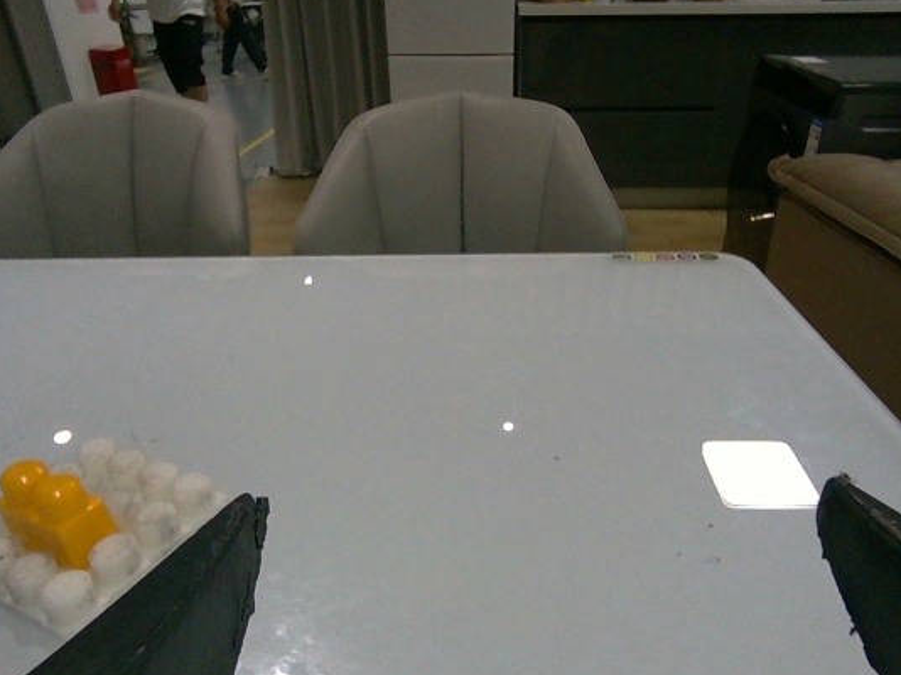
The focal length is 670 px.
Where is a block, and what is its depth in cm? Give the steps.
Pixel: (53, 512)
Endpoints: (8, 469), (90, 551)
Size in the image = sqrt((90 - 8)^2 + (551 - 469)^2) = 116 px
Real size: about 7.1 cm
Depth = focal length * real size / size in the image = 670 * 7.1 / 116 = 41.0 cm
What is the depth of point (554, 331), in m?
0.706
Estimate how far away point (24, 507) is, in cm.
39.2
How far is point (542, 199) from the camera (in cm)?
101.6
